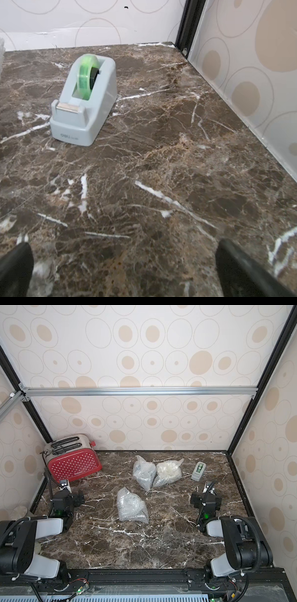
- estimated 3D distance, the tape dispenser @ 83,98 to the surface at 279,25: 11.7 inches
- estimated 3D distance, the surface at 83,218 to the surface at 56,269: 1.6 inches
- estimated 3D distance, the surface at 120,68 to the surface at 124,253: 10.9 inches
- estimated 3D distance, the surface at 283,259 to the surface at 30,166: 9.9 inches
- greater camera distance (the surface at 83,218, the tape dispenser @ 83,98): The tape dispenser @ 83,98
